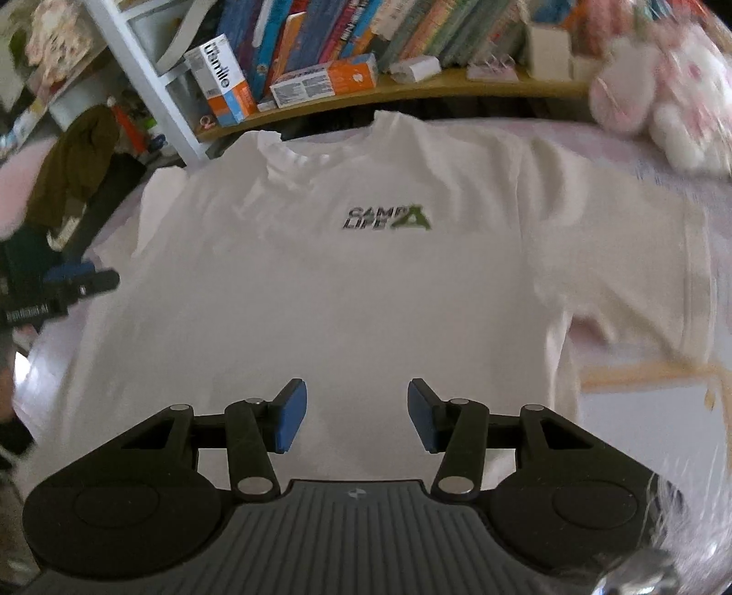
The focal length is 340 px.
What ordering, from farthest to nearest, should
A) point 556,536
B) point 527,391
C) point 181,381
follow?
point 181,381 → point 527,391 → point 556,536

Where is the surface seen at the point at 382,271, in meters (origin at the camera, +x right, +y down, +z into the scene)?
(0.020, -0.026, 0.252)

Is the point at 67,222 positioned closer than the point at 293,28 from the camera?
No

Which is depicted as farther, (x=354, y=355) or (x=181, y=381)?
(x=181, y=381)

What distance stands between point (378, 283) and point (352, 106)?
347 millimetres

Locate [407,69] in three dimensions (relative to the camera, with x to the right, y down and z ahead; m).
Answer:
(0.065, -0.298, 0.351)

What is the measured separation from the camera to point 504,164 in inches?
10.83

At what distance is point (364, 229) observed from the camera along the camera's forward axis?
0.283m

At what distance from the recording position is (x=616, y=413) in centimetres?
15.1

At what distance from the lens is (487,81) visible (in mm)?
334

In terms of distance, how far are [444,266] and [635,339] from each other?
0.490ft

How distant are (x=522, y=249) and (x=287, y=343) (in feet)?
0.597

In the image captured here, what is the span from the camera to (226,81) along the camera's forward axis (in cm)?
39.4

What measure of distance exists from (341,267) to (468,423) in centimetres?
20.0

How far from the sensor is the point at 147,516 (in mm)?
42

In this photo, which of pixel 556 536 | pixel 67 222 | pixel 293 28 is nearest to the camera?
pixel 556 536

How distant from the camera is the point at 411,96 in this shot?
372 millimetres

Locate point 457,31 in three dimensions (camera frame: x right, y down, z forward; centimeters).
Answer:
(13.4, -36.1, 32.7)

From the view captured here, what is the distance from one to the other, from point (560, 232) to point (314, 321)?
0.202m

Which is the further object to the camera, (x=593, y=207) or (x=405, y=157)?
(x=405, y=157)

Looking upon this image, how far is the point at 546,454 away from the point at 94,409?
1.226ft

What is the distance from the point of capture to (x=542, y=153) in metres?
0.272

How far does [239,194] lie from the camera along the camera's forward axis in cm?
37.9
